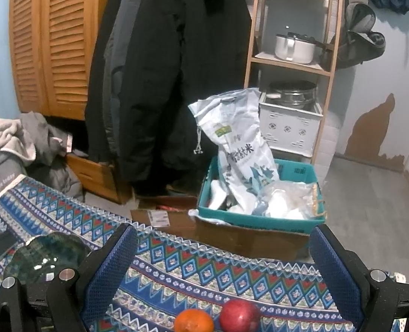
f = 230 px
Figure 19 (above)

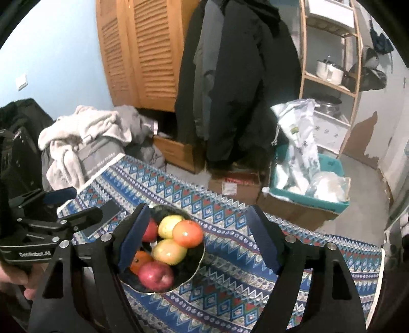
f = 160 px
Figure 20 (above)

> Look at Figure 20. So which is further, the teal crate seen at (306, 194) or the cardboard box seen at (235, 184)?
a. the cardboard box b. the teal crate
a
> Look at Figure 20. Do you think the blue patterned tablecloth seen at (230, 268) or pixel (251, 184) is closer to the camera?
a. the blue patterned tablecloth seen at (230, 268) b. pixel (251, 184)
a
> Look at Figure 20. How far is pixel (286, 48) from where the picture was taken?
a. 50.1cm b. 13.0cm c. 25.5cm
a
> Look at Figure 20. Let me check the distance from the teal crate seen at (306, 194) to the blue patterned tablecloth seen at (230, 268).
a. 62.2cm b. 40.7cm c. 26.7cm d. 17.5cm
b
